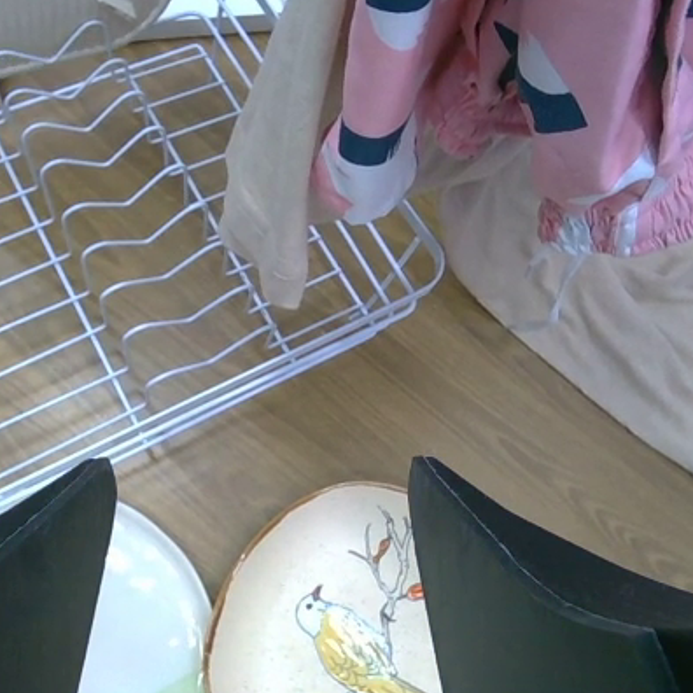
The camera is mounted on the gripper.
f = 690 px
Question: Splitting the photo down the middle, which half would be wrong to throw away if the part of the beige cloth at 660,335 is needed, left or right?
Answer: right

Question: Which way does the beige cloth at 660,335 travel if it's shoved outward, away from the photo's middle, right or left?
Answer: right

